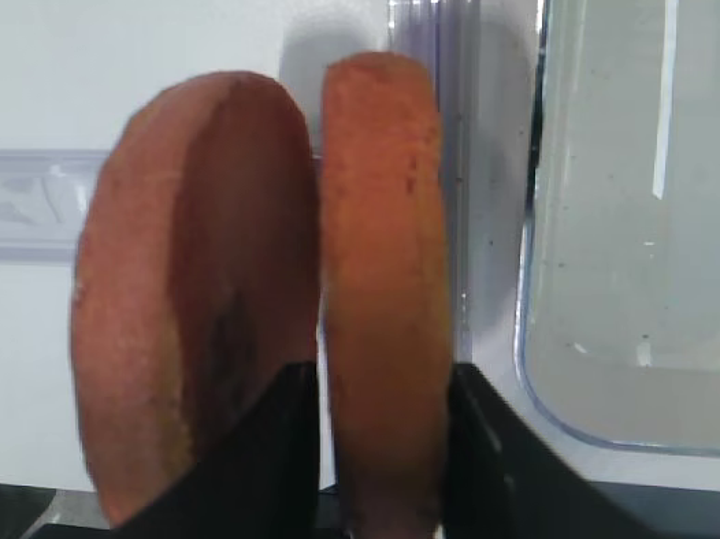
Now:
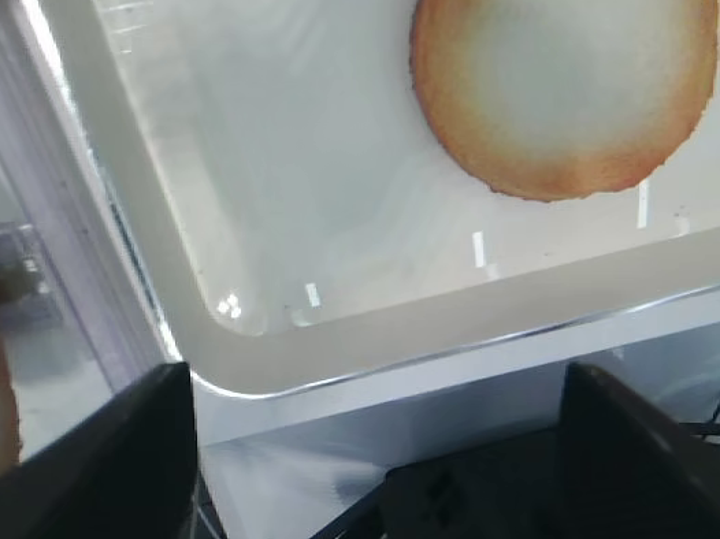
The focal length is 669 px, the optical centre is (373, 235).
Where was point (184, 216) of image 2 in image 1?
[572, 194]
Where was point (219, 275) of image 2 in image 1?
[582, 276]
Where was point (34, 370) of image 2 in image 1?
hidden
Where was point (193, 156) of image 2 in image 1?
[618, 122]
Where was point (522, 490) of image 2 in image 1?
out of view
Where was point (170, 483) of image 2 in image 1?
on the gripper
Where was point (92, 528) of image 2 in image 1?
on the gripper
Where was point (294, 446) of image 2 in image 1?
hidden
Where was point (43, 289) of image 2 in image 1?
hidden
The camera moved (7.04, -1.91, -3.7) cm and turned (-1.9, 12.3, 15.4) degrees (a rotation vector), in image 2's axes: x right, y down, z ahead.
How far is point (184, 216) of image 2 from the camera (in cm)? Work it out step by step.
In image 1: (572, 194)
Lens distortion: small
Without the rotation = (572, 194) rotated by (1.9, -12.3, -15.4) degrees = (405, 143)
Disparity in x = 405 − 184 = 221 px
Pixels from centre = 405 − 373 = 32 px
Depth = (focal length × move right − pixels from centre × move ahead) / disparity = (669 × 7.04 − 32 × (-3.7)) / 221 = (4709.76 − (-118.4)) / 221 = 4828.16 / 221 = 21.8 cm
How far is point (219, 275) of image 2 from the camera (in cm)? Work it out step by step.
In image 1: (582, 276)
Lens distortion: small
Without the rotation = (582, 276) rotated by (1.9, -12.3, -15.4) degrees = (434, 217)
Disparity in x = 434 − 219 = 215 px
Pixels from centre = 434 − 373 = 61 px
Depth = (focal length × move right − pixels from centre × move ahead) / disparity = (669 × 7.04 − 61 × (-3.7)) / 215 = (4709.76 − (-225.7)) / 215 = 4935.46 / 215 = 23.0 cm
